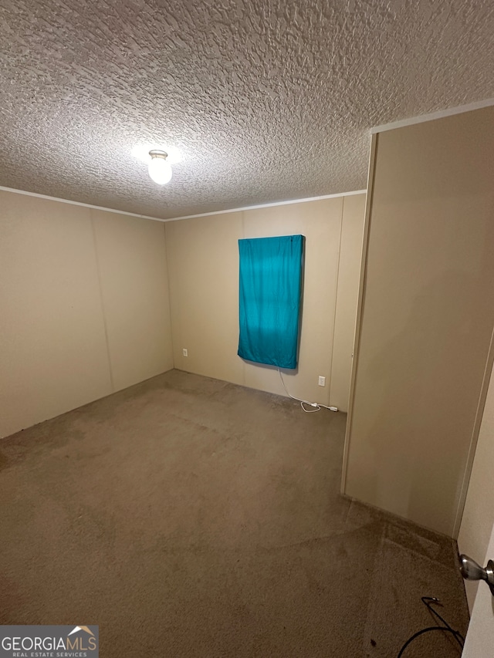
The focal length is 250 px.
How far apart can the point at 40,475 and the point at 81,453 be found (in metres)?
0.30

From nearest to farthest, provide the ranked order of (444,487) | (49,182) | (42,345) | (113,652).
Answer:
(113,652) < (444,487) < (49,182) < (42,345)

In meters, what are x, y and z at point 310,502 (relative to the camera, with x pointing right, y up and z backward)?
(0.45, -1.23, -1.75)

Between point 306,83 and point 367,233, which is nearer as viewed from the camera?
point 306,83

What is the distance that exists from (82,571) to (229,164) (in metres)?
2.69

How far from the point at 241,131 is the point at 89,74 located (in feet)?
2.42

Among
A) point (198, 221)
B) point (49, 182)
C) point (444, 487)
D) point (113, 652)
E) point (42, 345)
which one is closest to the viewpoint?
point (113, 652)

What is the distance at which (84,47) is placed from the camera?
86cm

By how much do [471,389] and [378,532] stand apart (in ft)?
3.39

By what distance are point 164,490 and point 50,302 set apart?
226cm

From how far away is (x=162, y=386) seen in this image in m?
3.59

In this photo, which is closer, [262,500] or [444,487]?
[444,487]

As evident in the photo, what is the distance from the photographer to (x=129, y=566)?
135 centimetres

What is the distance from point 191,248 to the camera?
3.60 m

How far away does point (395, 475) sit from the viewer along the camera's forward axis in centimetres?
159

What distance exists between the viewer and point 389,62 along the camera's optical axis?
0.93 meters

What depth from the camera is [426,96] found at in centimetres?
110

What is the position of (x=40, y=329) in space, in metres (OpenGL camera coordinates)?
(-2.17, 0.00, -2.61)

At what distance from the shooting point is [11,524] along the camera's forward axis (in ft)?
5.18

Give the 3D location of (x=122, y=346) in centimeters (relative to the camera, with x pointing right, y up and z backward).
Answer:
(-172, -25, -342)

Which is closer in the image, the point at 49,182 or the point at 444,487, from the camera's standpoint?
the point at 444,487

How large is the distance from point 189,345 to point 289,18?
3.62 metres

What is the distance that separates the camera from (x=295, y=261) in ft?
9.28
